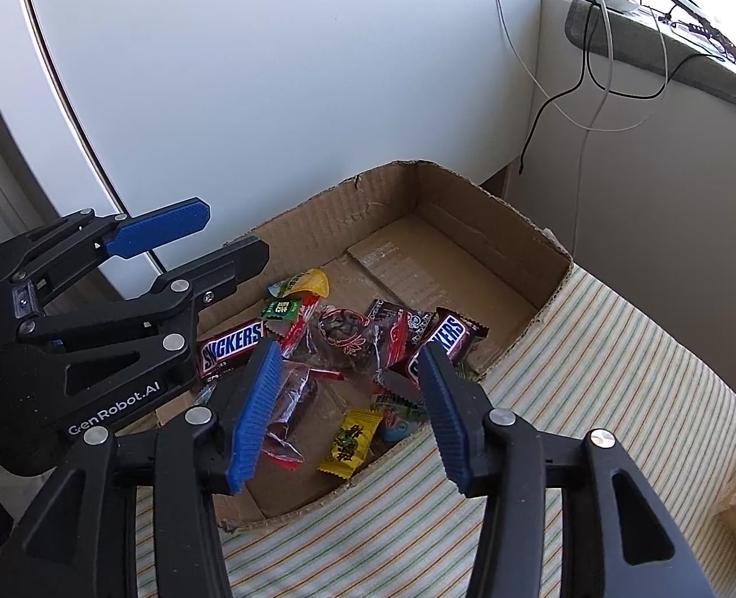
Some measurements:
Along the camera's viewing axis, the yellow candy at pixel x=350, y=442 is 19.3 centimetres out.
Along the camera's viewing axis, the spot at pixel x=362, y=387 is 22.0 centimetres out.
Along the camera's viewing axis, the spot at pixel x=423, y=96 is 33.8 centimetres out.
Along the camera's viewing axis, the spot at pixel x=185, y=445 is 6.8 centimetres out.
